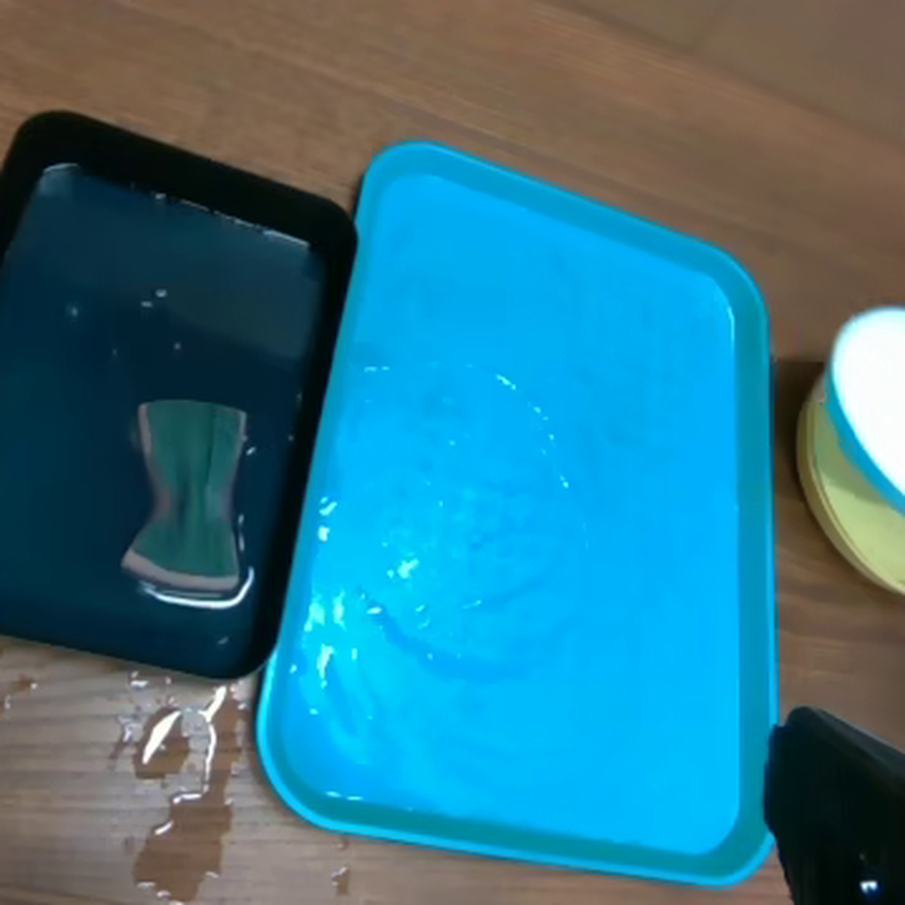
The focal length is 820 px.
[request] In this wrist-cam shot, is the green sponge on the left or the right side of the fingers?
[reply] left
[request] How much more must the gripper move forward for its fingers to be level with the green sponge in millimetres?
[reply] approximately 254 mm
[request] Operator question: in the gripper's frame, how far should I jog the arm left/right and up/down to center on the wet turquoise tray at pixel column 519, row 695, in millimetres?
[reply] 78 mm right, 239 mm down
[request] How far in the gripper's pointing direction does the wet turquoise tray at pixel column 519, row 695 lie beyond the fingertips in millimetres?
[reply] approximately 269 mm
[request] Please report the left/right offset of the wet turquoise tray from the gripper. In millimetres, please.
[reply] 78 mm right
